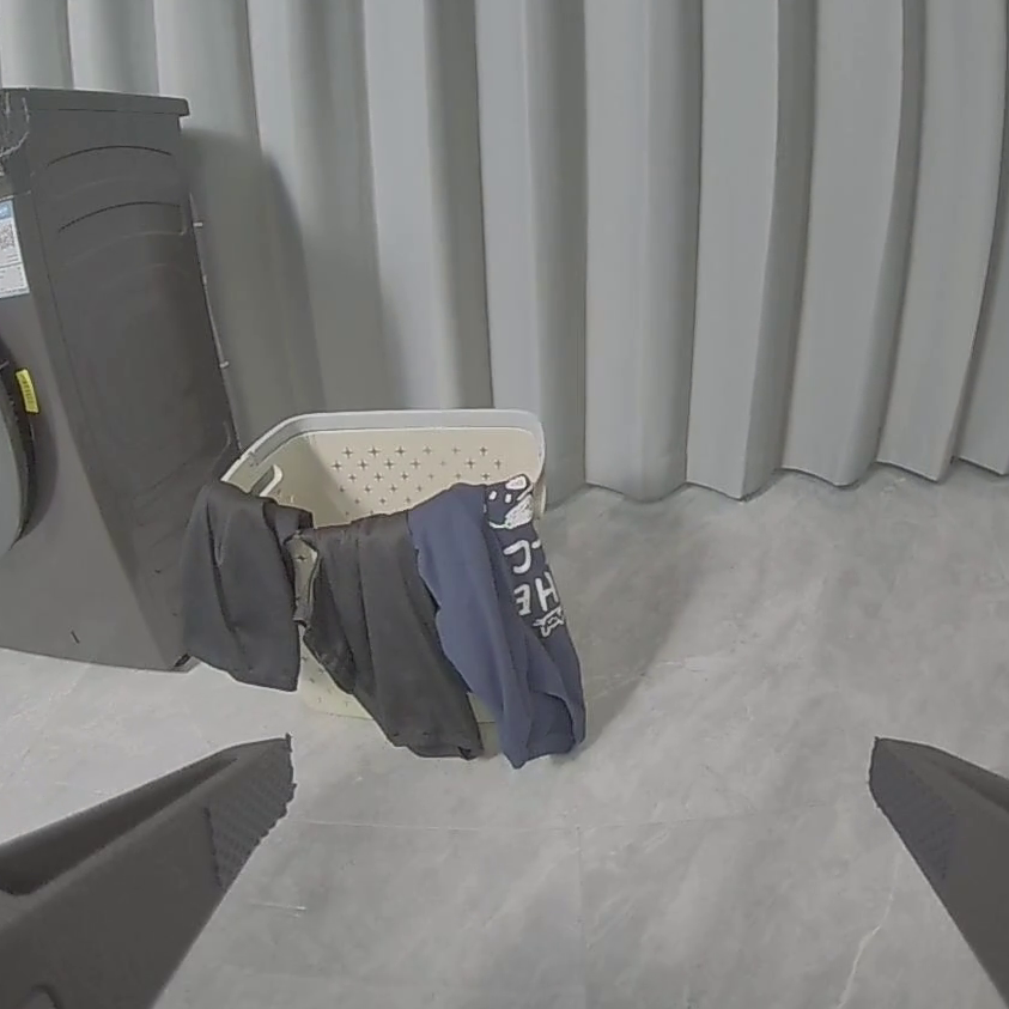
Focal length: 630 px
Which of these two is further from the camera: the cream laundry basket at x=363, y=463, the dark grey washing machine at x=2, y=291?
I think the cream laundry basket.
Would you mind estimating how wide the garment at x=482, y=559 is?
It's about 0.132 meters across.
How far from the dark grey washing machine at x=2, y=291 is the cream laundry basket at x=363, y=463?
0.524 meters
